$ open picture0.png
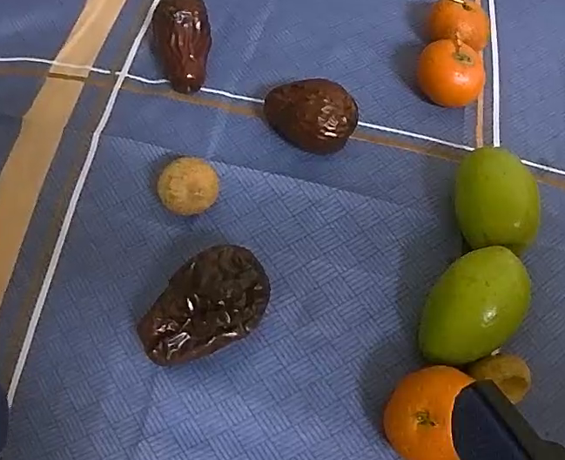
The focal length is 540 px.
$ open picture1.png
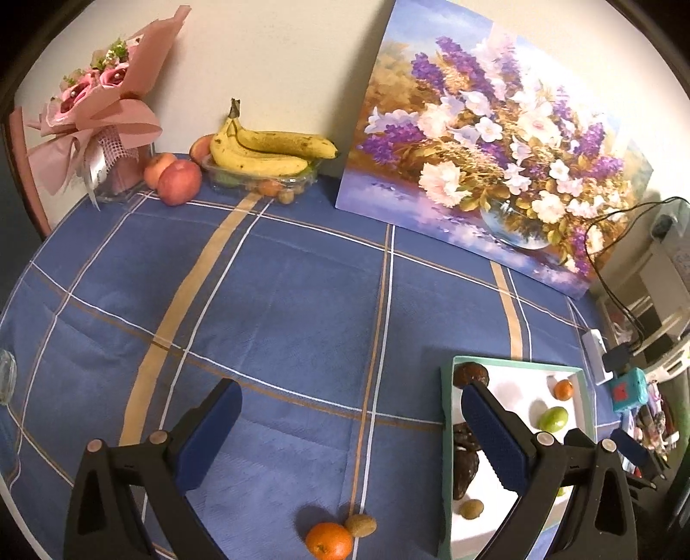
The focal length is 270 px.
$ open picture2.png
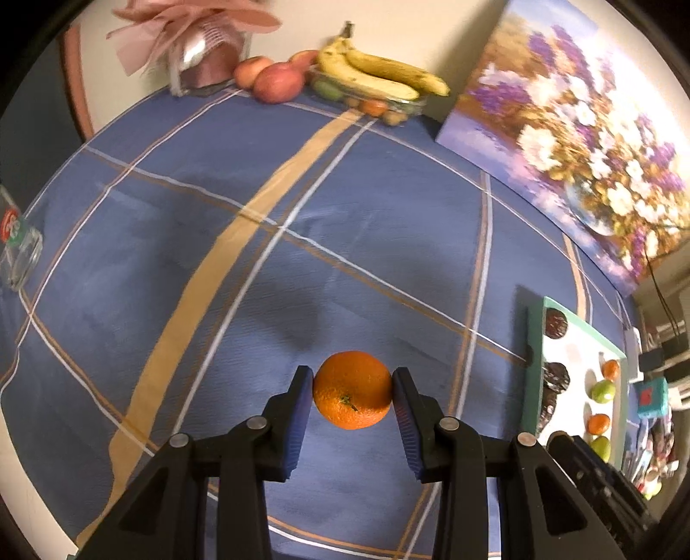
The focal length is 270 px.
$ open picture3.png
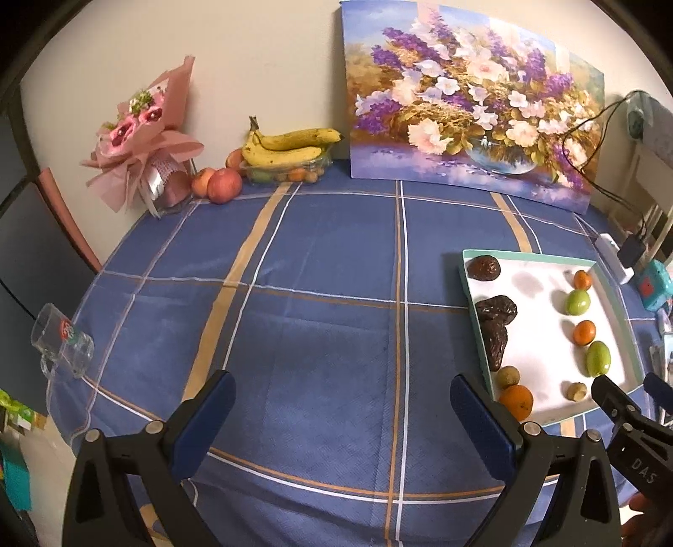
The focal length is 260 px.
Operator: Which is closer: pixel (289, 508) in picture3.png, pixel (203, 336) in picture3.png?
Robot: pixel (289, 508) in picture3.png
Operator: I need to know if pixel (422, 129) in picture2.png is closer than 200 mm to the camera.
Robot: no
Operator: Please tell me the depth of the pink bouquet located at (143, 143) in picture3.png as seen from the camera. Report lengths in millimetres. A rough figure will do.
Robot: around 294 mm
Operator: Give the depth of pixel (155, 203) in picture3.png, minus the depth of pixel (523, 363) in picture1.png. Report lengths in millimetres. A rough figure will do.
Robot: 134 mm
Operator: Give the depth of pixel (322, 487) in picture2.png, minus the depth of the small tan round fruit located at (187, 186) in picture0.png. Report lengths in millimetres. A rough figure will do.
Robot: -72 mm
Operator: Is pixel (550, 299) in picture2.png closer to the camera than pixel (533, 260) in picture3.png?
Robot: yes
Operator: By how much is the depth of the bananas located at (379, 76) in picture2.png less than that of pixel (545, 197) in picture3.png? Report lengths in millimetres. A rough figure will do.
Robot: 111 mm
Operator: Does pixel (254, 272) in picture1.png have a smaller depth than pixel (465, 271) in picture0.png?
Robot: no
